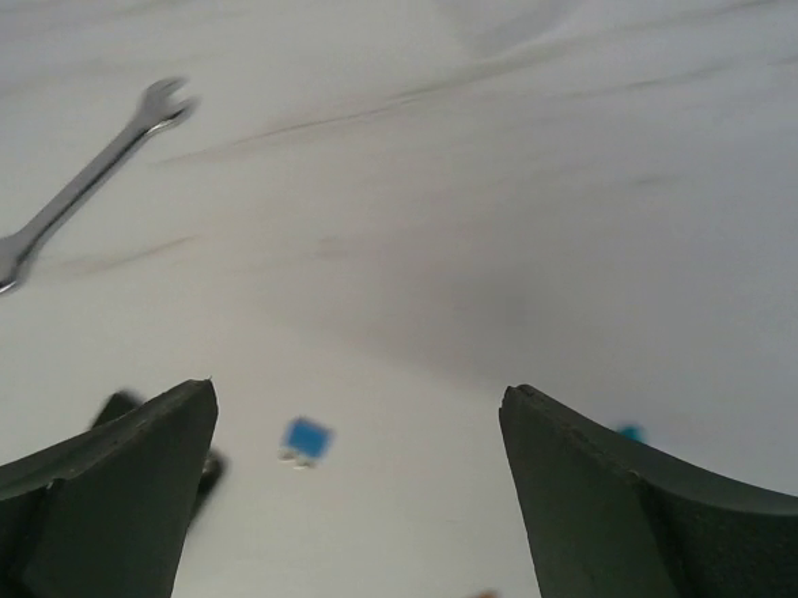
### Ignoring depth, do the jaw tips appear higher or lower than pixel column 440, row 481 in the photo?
higher

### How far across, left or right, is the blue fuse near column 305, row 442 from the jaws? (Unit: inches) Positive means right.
-1.0

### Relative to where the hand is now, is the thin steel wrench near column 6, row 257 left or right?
left

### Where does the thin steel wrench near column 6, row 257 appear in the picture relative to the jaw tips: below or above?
above

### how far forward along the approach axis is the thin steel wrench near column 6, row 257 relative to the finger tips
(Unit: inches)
5.3

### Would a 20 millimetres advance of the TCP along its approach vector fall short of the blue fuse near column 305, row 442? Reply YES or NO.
YES

